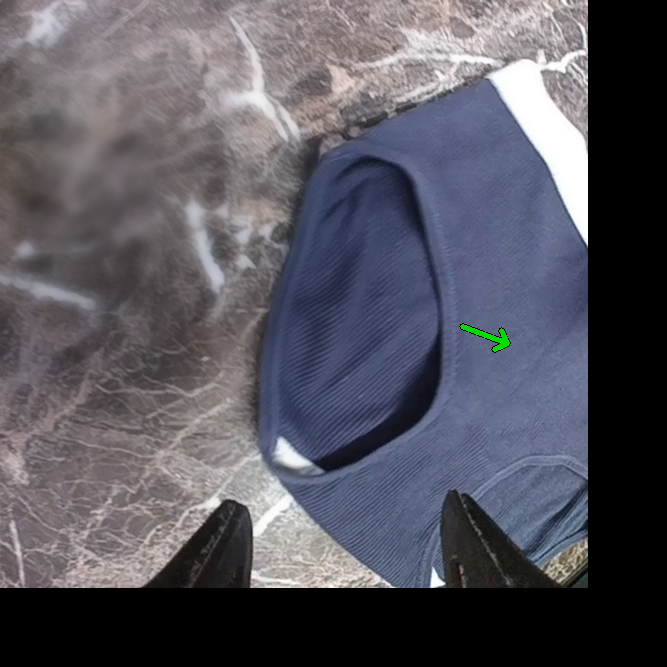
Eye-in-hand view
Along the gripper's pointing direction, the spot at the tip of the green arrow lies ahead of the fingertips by 11.3 centimetres.
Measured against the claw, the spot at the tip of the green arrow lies right.
